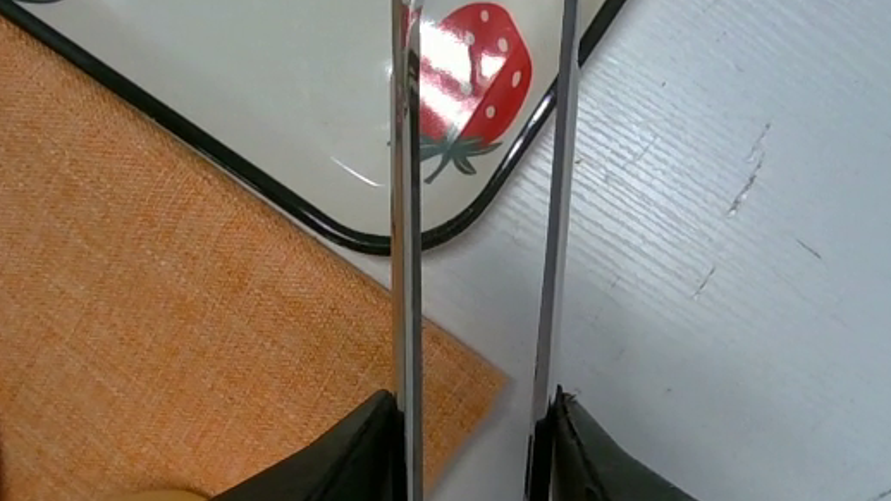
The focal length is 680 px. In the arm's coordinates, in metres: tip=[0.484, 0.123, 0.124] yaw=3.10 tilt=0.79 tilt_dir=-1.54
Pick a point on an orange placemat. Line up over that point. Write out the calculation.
Orange placemat: at (155, 334)
Spot straight below the gripper: (508, 346)
Gap right in the image ≈ -0.135 m
Gap up in the image ≈ 0.003 m
Image right, in the arm's axes = (cos(yaw), sin(yaw)) = (cos(3.10), sin(3.10)) = (-0.999, 0.042)
Image up, in the arm's axes = (-sin(yaw), cos(yaw)) = (-0.042, -0.999)
Move = gap right * image right + gap up * image up = -0.135 * (-0.999, 0.042) + 0.003 * (-0.042, -0.999) = (0.135, -0.009) m
Goal = tip + move = (0.484, 0.123) + (0.135, -0.009) = (0.619, 0.114) m
Distance to move = sqrt(0.135^2 + (-0.009)^2) = 0.135 m
Lined up before moving (within 0.02 m)? 0.135 >= 0.02, so no
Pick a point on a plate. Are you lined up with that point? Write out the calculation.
Plate: at (236, 21)
Spot straight below the gripper: (508, 346)
Gap right in the image ≈ -0.100 m
Gap up in the image ≈ 0.119 m
Image right, in the arm's axes = (cos(yaw), sin(yaw)) = (cos(3.10), sin(3.10)) = (-0.999, 0.042)
Image up, in the arm's axes = (-sin(yaw), cos(yaw)) = (-0.042, -0.999)
Move = gap right * image right + gap up * image up = -0.100 * (-0.999, 0.042) + 0.119 * (-0.042, -0.999) = (0.095, -0.123) m
Goal = tip + move = (0.484, 0.123) + (0.095, -0.123) = (0.579, 0.000) m
Distance to move = sqrt(0.095^2 + (-0.123)^2) = 0.155 m
Lined up (within 0.02 m)? 0.155 >= 0.02, so no
